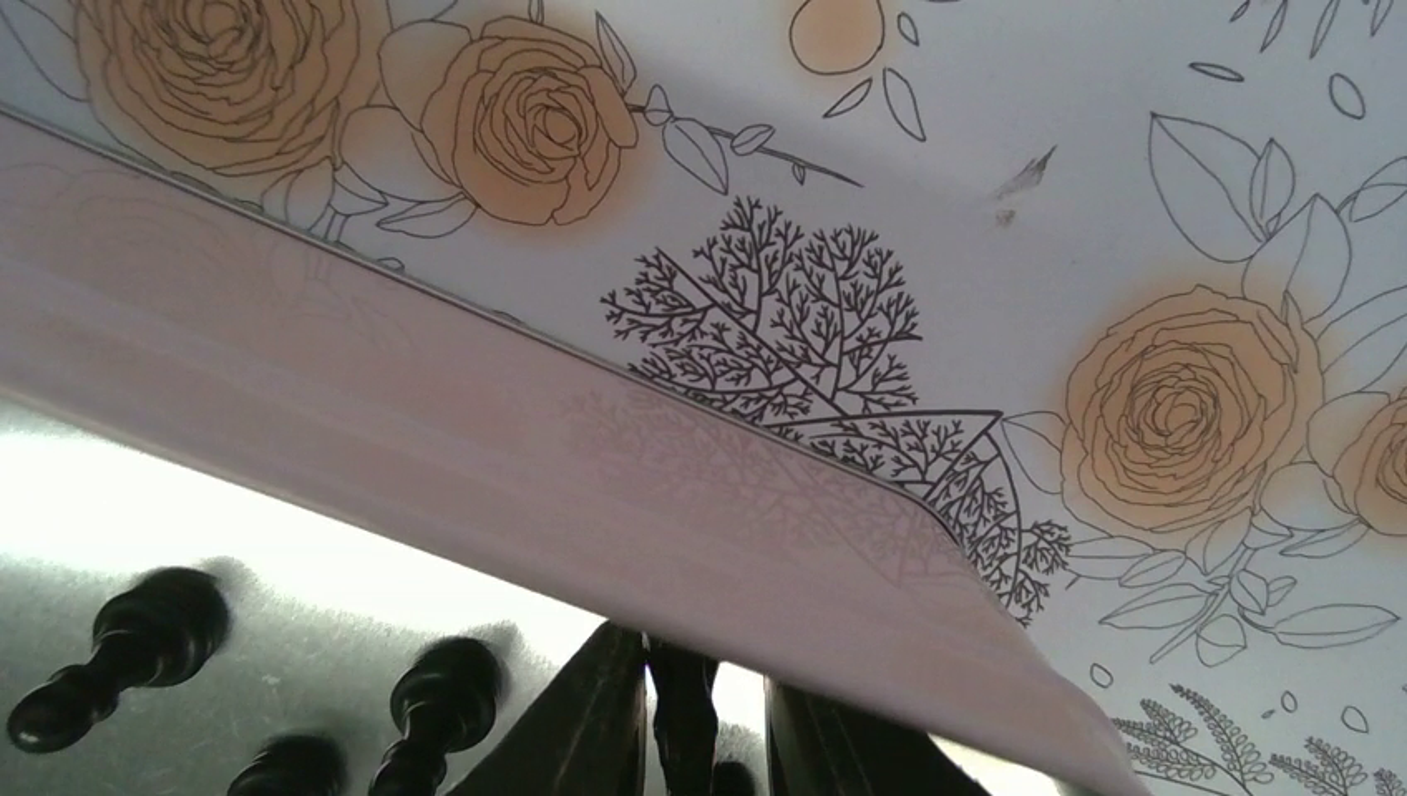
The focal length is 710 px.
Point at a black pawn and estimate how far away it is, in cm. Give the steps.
Location: (447, 689)
Edges: (393, 710), (488, 732)
Size in the image = sqrt((488 - 393)**2 + (732 - 710)**2) = 98 px
True size ~ 1.5 cm
Distance = focal length * true size / size in the image = 710 * 1.5 / 98 = 10.9 cm
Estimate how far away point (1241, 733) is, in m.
0.124
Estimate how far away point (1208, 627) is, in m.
0.118
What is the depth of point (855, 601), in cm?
6.6
